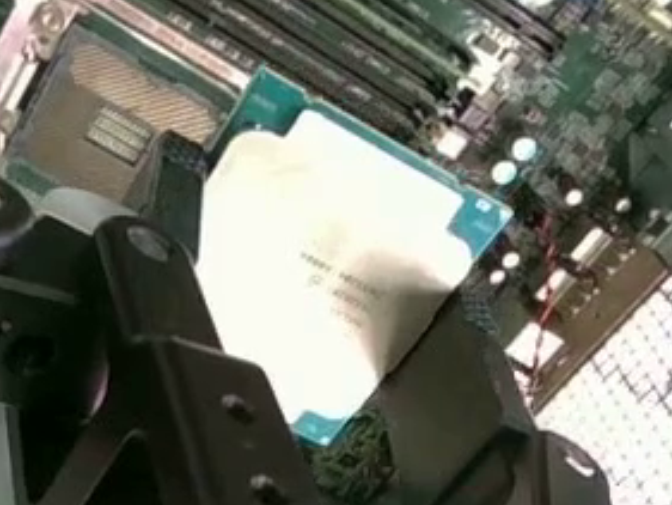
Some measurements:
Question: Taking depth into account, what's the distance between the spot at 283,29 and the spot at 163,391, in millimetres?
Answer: I'd say 222 millimetres.

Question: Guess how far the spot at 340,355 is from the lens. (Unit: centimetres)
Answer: Somewhere near 15.4 centimetres.

